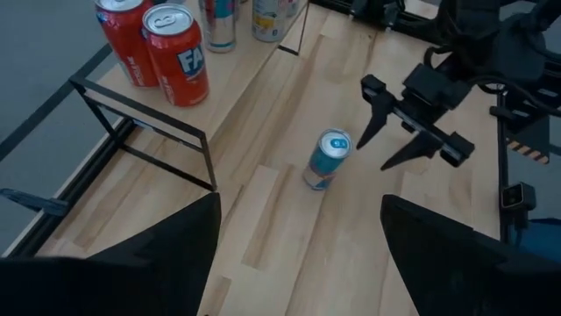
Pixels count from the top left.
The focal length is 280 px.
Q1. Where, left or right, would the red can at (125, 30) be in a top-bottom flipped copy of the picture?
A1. left

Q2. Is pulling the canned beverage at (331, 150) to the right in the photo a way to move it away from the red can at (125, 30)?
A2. yes

